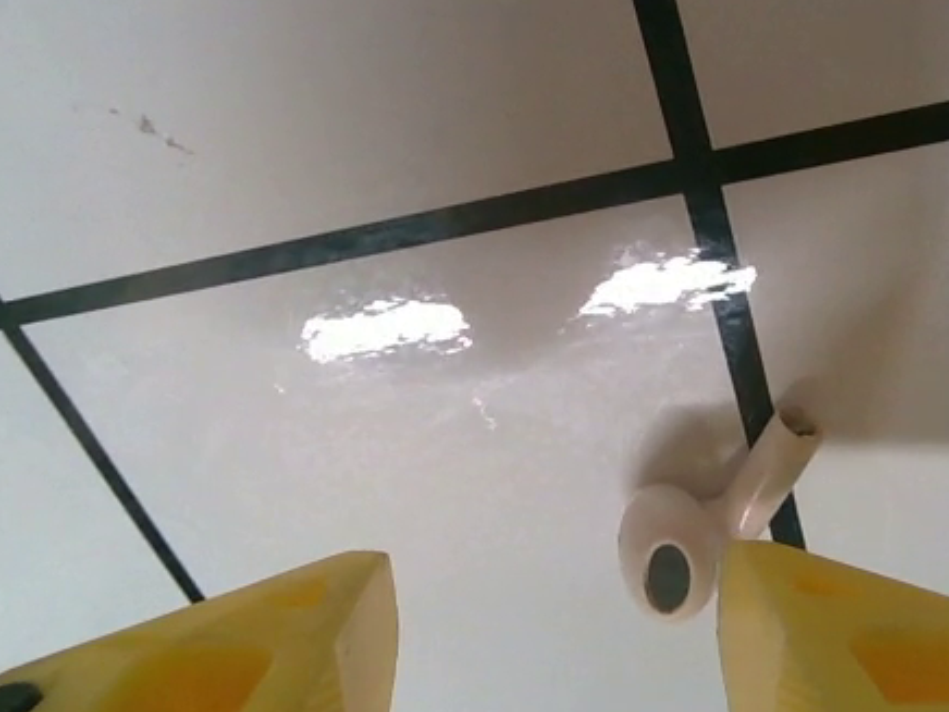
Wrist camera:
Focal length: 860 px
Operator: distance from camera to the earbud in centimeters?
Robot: 10.2 centimetres.
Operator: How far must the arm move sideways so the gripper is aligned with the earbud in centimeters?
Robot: 1.4 centimetres to the right to line up with the earbud.
